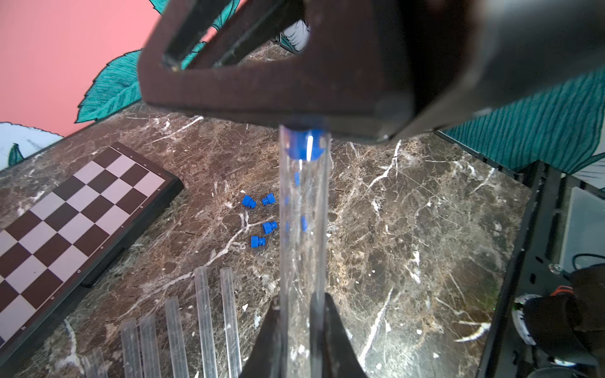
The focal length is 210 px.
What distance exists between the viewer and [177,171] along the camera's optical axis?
37.8cm

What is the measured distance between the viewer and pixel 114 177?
1.091 feet

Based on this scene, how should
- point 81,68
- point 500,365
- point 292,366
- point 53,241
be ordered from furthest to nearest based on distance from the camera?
1. point 81,68
2. point 53,241
3. point 500,365
4. point 292,366

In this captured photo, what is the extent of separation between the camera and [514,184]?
0.395 meters

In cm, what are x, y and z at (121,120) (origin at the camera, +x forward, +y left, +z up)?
(43.0, 35.6, 11.8)

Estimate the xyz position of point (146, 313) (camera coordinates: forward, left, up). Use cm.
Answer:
(27.0, 19.2, -15.6)

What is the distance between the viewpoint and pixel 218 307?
0.278 metres

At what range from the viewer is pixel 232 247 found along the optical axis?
0.316 m

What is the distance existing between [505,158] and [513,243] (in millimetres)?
210

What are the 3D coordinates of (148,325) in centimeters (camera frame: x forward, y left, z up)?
(26.2, 18.5, -16.6)

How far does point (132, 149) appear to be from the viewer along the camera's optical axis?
39.7cm

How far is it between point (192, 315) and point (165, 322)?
32 millimetres

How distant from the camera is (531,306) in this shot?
0.268 metres

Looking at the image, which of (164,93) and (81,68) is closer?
(164,93)

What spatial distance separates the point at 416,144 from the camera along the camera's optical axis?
0.437m

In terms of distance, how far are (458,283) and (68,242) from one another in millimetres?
540

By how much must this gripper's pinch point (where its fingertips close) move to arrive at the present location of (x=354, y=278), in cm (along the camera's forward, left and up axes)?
(20.8, -8.2, -7.7)

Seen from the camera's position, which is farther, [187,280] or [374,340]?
[187,280]

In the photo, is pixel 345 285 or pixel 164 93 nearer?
pixel 164 93

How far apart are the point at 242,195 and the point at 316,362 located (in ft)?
1.043

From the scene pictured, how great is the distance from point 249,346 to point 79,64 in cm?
54.1

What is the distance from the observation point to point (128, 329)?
0.259 m

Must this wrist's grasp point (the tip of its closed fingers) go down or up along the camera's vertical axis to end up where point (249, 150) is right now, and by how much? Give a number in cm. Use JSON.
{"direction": "up", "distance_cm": 10.9}

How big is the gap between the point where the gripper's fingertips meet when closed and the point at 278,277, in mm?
219

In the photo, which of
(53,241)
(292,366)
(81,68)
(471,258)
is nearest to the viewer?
(292,366)

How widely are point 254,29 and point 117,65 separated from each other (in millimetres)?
537

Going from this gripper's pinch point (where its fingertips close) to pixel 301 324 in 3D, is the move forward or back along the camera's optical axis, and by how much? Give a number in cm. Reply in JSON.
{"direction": "back", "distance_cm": 1.9}
